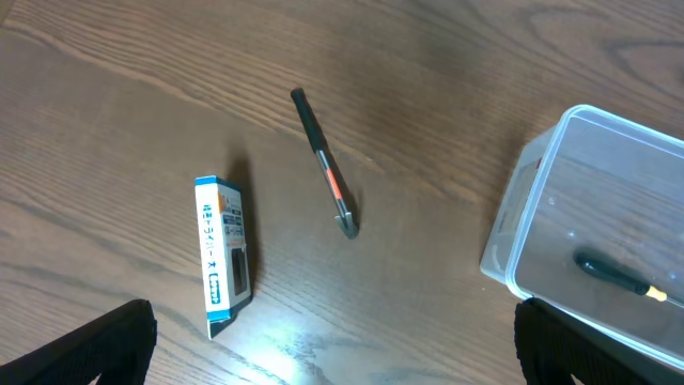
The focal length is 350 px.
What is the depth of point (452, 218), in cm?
40.0
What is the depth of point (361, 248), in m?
0.396
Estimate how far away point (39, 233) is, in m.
0.399
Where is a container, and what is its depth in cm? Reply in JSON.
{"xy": [594, 194], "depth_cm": 40.3}
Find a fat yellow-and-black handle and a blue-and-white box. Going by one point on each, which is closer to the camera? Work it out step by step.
Fat yellow-and-black handle: pixel (594, 266), depth ≈ 38.3 cm
Blue-and-white box: pixel (217, 193), depth ≈ 32.6 cm
Comparison: 32.6 < 38.3
Closer: blue-and-white box
